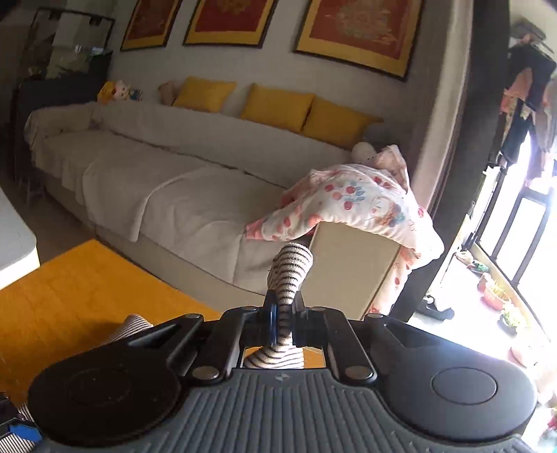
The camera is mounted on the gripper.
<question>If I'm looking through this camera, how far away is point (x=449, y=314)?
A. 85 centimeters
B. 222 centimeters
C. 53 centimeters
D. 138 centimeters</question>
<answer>D. 138 centimeters</answer>
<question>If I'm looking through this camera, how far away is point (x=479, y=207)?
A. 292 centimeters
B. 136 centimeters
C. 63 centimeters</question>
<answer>A. 292 centimeters</answer>
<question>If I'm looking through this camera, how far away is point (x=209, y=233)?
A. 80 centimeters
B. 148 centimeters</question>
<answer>A. 80 centimeters</answer>
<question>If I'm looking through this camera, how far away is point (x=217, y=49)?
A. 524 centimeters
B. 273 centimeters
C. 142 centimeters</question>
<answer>C. 142 centimeters</answer>
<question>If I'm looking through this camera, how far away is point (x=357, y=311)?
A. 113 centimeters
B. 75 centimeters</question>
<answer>B. 75 centimeters</answer>
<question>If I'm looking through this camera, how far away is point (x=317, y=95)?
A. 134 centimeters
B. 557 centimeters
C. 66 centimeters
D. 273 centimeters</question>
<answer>A. 134 centimeters</answer>
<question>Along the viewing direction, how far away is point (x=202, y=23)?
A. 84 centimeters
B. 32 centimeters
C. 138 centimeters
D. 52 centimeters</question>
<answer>C. 138 centimeters</answer>
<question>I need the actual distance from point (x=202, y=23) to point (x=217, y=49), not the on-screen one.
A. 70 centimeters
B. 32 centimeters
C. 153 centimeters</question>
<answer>B. 32 centimeters</answer>
